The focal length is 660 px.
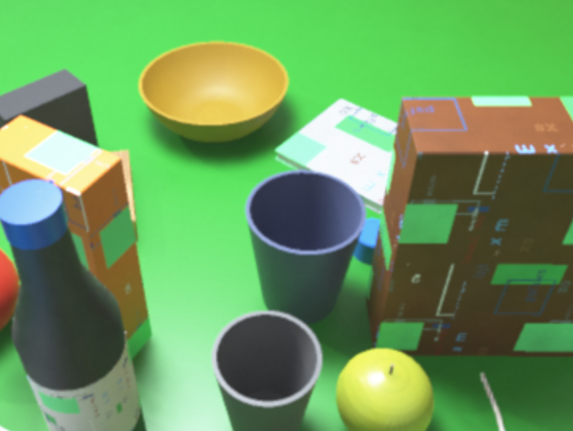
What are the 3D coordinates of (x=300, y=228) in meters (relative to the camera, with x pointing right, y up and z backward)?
(0.012, -0.010, -0.555)

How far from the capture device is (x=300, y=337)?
1.460ft

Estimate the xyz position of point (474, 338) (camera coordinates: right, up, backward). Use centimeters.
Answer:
(14.0, -9.2, -51.0)

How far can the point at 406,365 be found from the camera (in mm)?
451

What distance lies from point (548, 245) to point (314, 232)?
186 millimetres

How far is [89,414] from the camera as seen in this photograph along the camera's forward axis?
0.384 m

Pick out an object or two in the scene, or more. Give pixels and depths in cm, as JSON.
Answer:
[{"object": "box", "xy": [528, 220], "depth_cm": 42.2}, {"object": "bottle", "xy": [71, 340], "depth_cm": 34.2}, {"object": "cup", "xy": [303, 224], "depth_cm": 55.3}]

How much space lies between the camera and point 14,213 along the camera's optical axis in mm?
296

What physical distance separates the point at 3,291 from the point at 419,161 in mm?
319

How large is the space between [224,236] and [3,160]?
0.820 feet

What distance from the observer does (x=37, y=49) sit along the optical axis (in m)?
0.830

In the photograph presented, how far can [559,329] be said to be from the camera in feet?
1.654

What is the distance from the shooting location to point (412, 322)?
495mm

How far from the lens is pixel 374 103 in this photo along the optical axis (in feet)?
2.511
